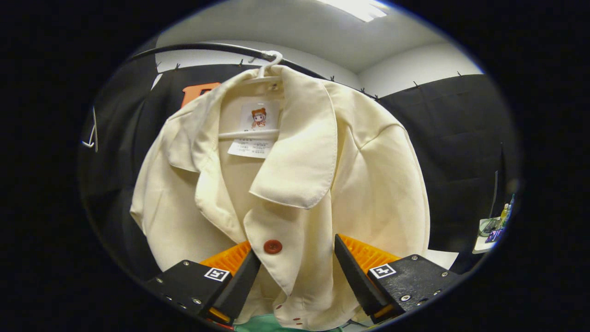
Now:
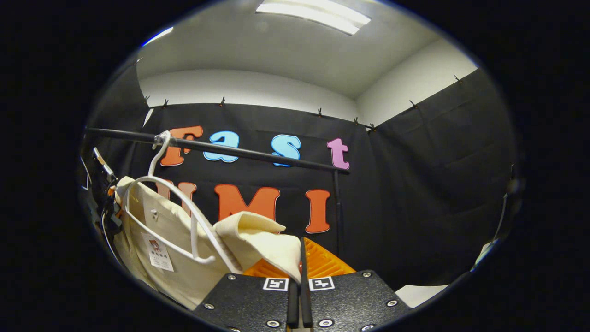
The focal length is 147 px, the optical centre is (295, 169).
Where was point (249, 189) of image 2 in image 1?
hidden
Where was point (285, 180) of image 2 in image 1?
hidden
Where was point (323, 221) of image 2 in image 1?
hidden
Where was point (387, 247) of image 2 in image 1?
hidden
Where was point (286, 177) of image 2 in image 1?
hidden
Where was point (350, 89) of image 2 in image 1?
[353, 63]
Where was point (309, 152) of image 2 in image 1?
hidden
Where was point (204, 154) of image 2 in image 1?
hidden
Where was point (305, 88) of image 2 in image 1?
[311, 59]
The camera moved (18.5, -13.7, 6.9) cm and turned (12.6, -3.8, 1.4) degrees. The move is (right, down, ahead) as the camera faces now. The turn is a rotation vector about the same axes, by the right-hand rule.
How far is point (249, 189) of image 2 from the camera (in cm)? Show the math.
Same point in image 1: hidden, so can't triangulate
Depth by eye ≈ 82.1 cm
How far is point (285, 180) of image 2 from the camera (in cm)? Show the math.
Same point in image 1: hidden, so can't triangulate
Depth by eye ≈ 91.1 cm
